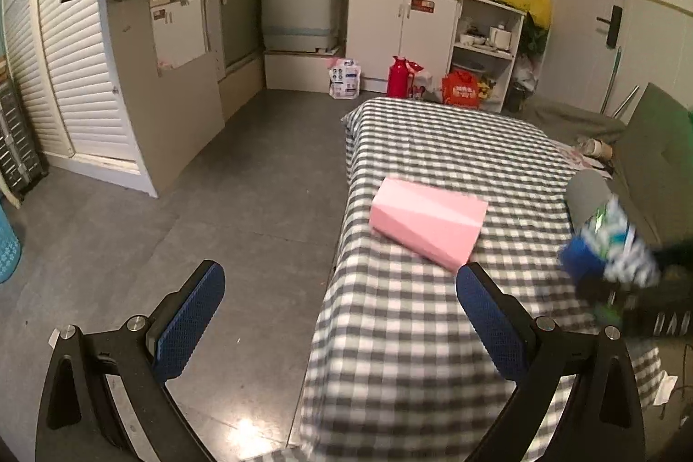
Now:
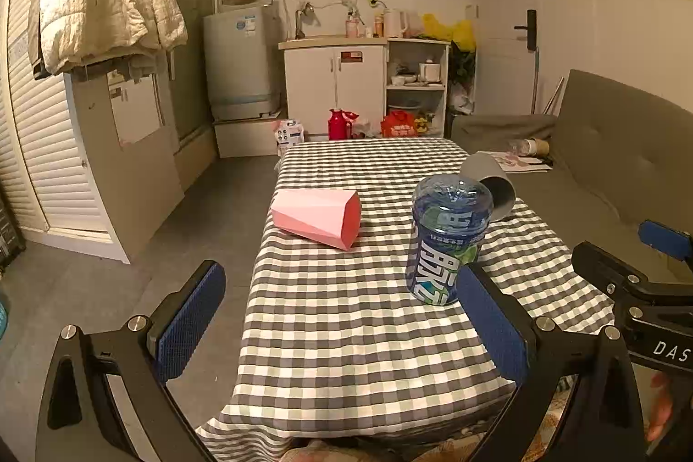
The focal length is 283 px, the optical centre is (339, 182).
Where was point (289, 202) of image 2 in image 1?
[395, 201]
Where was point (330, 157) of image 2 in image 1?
[421, 129]
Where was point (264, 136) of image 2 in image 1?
[318, 73]
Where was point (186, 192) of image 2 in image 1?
[227, 122]
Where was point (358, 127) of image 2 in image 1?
[420, 79]
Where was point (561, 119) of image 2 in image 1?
[630, 129]
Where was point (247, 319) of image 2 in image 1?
[334, 368]
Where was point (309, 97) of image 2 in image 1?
[371, 39]
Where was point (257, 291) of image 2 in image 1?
[346, 325]
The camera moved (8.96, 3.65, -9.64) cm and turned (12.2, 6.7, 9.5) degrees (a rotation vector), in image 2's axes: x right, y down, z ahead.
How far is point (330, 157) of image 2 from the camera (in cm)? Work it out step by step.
Match in image 1: (421, 129)
Lens distortion: small
Without the rotation = (421, 129) rotated by (-12.2, -6.7, -9.5) degrees = (380, 181)
Parallax in x = 380 - 330 = 50 px
Pixels from centre = 380 - 339 = 41 px
Depth = (focal length × move right - pixels from centre × move ahead) / parallax = (283 × 8.96 - 41 × (-9.64)) / 50 = (2535.68 - (-395.24)) / 50 = 2930.92 / 50 = 58.6 cm
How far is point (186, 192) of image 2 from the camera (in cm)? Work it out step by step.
Match in image 1: (227, 122)
Lens distortion: too large to triangulate
Depth ≈ 155.0 cm
